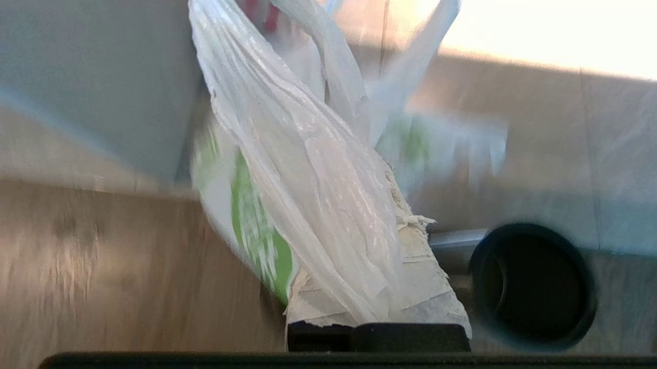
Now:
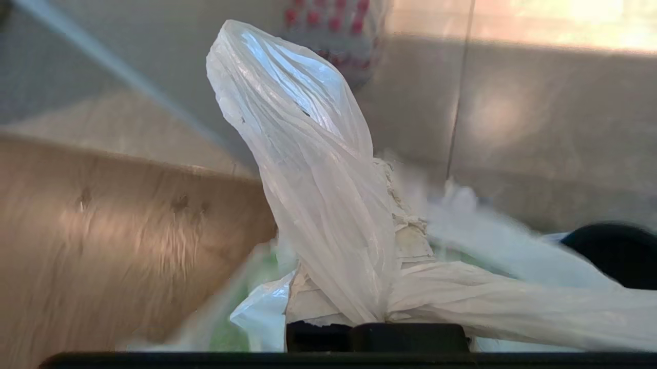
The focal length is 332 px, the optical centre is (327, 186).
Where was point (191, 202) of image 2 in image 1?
[80, 224]
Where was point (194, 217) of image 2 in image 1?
[86, 242]
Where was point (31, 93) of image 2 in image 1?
out of view
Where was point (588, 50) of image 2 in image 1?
[487, 60]
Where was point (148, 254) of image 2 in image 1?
[21, 293]
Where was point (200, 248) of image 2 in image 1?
[94, 278]
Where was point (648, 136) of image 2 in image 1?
[537, 138]
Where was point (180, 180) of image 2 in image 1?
[66, 198]
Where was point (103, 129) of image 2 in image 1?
out of view
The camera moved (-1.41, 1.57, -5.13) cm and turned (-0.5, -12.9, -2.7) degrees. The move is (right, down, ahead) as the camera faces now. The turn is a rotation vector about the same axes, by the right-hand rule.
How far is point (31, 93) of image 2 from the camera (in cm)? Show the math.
Match in image 1: out of view, so can't triangulate
Depth by eye ≈ 133.9 cm
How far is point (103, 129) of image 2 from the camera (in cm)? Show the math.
Match in image 1: out of view, so can't triangulate
Depth by eye ≈ 120.6 cm
